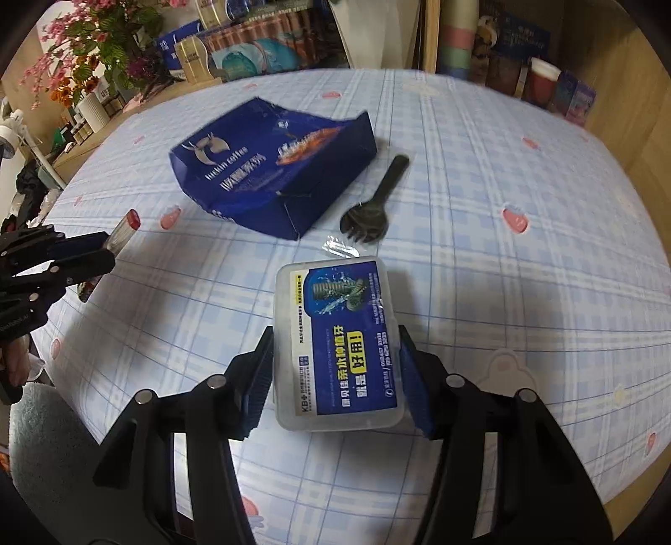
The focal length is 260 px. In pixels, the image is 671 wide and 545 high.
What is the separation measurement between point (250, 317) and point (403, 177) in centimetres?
15.5

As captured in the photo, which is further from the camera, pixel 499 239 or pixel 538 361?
pixel 499 239

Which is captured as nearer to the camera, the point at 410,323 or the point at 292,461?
the point at 292,461

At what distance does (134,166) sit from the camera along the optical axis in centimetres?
27.2

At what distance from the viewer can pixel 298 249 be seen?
0.17 metres

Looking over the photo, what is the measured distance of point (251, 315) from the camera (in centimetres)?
14.9

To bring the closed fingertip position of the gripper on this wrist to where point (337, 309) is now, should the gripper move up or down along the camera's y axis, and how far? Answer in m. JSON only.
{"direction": "up", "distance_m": 0.019}

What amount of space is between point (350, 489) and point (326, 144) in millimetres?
206

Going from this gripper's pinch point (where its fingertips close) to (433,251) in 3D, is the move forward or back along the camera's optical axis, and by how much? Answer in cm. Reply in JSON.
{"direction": "forward", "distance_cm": 3.1}

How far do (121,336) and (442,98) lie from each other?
45.0cm

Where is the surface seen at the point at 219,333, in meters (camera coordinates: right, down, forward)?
(-0.071, 0.040, 0.144)

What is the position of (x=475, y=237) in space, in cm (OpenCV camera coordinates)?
(9.9, -2.3, 16.4)

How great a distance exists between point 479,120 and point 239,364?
1.147 feet

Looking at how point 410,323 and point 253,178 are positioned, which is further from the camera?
point 253,178

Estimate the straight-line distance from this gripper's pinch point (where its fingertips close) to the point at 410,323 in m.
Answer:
0.04

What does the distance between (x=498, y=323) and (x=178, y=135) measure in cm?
43.7

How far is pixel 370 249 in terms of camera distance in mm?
165

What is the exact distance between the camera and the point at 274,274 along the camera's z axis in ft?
0.53

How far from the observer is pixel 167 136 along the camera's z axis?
0.30 metres

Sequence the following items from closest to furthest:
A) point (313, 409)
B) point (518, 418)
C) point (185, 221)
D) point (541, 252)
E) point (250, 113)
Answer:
point (518, 418) < point (313, 409) < point (541, 252) < point (185, 221) < point (250, 113)

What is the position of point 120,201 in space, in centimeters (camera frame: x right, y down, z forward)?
(-27.4, -8.6, 23.4)

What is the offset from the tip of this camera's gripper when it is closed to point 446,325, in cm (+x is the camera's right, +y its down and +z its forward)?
(6.2, -0.4, 0.6)

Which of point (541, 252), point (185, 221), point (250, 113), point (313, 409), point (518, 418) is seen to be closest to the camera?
point (518, 418)

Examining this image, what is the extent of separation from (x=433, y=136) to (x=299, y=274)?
209 mm

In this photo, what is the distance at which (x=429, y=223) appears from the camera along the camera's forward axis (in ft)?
0.56

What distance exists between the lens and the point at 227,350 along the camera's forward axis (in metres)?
0.14

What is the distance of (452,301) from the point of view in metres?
0.14
